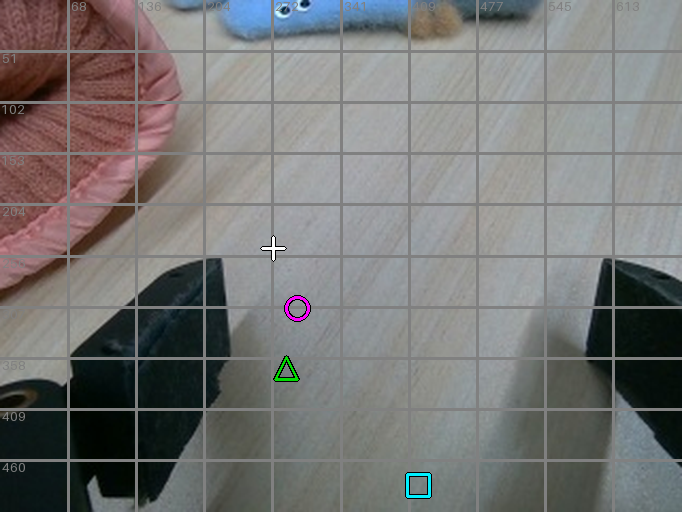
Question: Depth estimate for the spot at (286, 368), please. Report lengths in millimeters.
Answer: 103 mm

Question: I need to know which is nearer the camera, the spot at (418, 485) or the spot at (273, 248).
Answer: the spot at (418, 485)

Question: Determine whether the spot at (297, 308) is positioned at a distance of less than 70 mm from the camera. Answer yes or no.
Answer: no

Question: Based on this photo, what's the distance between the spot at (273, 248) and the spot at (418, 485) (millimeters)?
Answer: 63 mm

